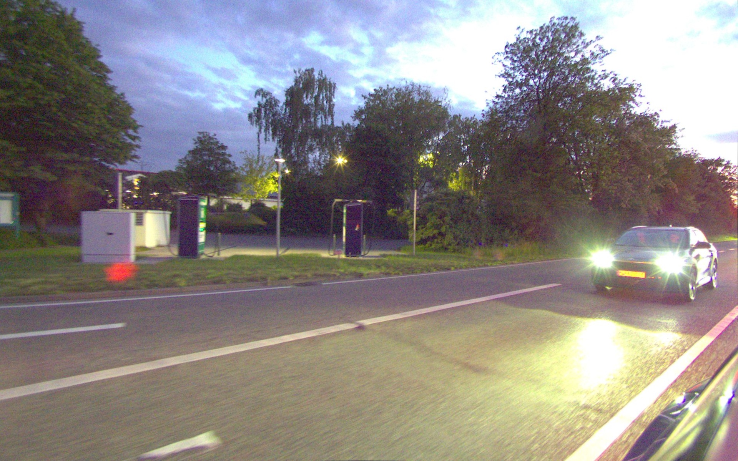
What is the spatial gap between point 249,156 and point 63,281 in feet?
211

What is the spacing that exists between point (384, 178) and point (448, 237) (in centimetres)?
1912

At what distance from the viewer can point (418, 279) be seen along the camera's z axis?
35.7ft

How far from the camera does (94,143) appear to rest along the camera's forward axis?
62.9 ft

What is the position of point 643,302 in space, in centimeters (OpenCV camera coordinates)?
(566, 149, 773)

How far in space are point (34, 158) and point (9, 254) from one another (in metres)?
9.54

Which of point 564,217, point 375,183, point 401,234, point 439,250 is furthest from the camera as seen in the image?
point 375,183

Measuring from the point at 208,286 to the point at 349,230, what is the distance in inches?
311

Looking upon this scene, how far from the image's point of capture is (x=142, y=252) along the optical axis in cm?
1602

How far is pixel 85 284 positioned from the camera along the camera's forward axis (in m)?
8.29

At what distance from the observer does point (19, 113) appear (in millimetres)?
18366

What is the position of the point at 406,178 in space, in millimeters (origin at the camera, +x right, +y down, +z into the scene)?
(3814, -4096, 34382)

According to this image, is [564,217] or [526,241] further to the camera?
[564,217]

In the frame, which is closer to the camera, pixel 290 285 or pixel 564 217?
pixel 290 285

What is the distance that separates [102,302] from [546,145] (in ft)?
92.7

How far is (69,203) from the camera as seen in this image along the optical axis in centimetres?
3197

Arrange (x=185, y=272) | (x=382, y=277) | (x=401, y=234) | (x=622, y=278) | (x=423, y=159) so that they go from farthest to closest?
(x=423, y=159) → (x=401, y=234) → (x=382, y=277) → (x=185, y=272) → (x=622, y=278)

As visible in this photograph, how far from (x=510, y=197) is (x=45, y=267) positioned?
78.8 feet

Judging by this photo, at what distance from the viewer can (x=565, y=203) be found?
2651cm

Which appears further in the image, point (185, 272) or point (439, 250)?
point (439, 250)

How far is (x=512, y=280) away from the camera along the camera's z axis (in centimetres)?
1092

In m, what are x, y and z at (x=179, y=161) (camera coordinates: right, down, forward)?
(-21.17, -7.09, 43.78)

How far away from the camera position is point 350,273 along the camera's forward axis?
1119 centimetres
